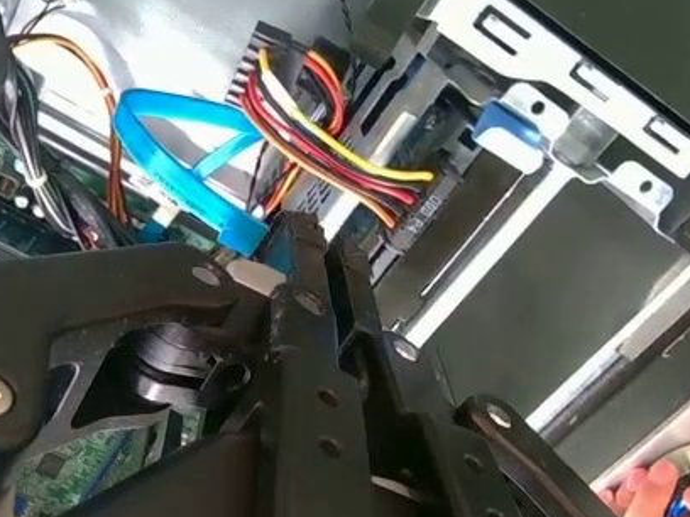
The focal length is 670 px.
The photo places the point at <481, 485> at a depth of 9 cm.
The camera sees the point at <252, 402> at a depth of 9 cm.
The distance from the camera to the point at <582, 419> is 19 cm.
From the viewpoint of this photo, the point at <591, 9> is 14 cm away.
